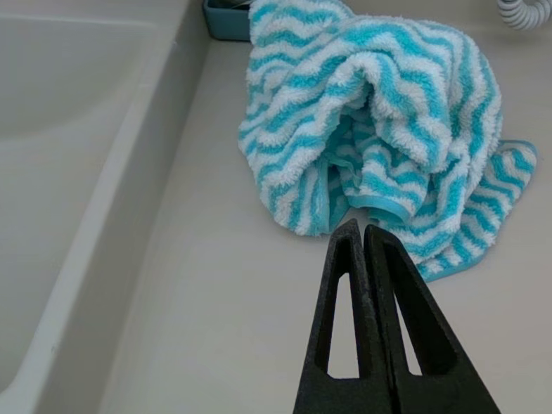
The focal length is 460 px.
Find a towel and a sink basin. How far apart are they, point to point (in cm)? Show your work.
Towel: pixel (414, 79), depth ~ 25.8 cm
Sink basin: pixel (36, 93), depth ~ 41.0 cm
Difference across the image ~ 31.9 cm
Depth difference = 41.0 - 25.8 = 15.2 cm
Straight-line distance = sqrt(difference across the image**2 + depth difference**2) = sqrt(31.9**2 + 15.2**2) = 35.3 cm
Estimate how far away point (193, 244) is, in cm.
33.3
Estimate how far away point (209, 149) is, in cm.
37.8
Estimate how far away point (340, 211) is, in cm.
32.9
